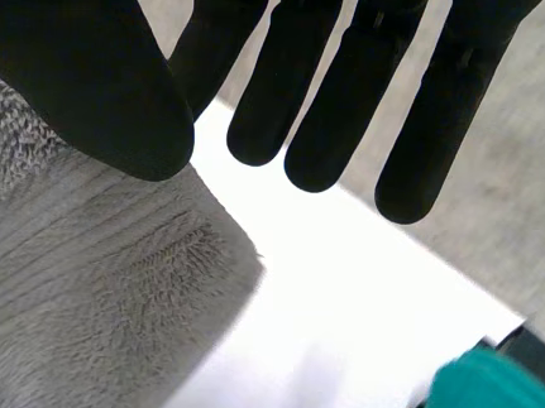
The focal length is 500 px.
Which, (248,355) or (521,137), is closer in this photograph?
(248,355)

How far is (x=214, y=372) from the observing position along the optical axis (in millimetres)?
336

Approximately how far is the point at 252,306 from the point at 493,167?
357mm

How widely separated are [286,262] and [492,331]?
260mm

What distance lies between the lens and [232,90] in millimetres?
720

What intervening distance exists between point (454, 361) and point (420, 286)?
233 millimetres

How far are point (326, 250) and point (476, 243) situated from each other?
0.218m

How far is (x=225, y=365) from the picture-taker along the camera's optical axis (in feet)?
1.132

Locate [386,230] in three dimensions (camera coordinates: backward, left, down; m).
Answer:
(-0.645, -0.145, 0.034)

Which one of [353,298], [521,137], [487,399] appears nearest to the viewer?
[487,399]

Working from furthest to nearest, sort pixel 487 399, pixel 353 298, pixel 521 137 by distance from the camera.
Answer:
1. pixel 521 137
2. pixel 353 298
3. pixel 487 399

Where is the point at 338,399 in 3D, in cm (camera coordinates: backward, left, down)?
(-36.7, -4.8, 14.4)

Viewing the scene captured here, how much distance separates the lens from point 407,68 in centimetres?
60.5

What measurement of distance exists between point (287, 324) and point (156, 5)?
0.544 metres

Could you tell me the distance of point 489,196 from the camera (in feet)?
1.992

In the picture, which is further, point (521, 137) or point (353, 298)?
point (521, 137)

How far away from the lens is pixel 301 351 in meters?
0.390

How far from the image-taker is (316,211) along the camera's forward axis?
0.592m

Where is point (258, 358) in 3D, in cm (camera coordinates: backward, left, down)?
(-36.4, 1.0, 11.3)

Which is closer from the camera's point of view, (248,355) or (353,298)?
(248,355)

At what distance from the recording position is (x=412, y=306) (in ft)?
1.718

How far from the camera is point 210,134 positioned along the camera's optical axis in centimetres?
62.5
